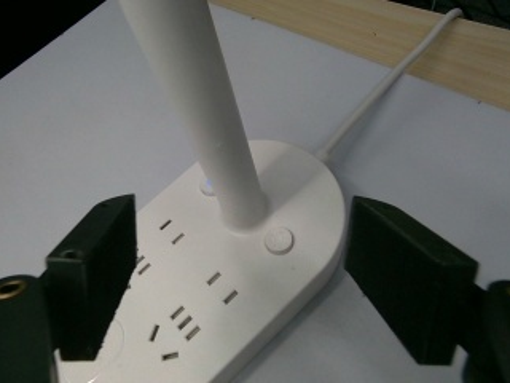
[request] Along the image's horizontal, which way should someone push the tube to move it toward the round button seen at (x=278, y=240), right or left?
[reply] right
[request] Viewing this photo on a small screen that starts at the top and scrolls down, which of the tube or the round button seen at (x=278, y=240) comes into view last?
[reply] the round button
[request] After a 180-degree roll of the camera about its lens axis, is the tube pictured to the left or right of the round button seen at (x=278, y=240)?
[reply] right
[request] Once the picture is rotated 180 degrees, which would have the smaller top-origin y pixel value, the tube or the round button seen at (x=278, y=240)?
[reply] the round button
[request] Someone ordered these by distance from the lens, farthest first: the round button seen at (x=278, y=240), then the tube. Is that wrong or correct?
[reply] correct
